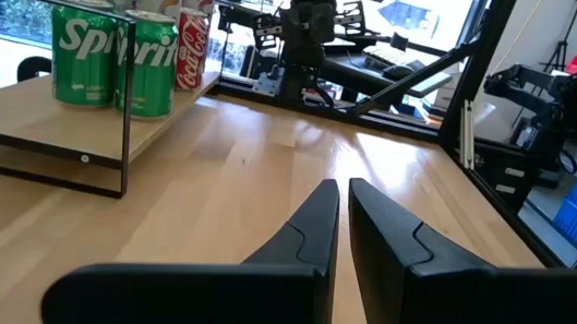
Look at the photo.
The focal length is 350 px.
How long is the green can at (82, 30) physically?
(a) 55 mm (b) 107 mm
(b)
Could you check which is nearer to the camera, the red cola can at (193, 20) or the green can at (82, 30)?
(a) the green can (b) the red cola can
(a)
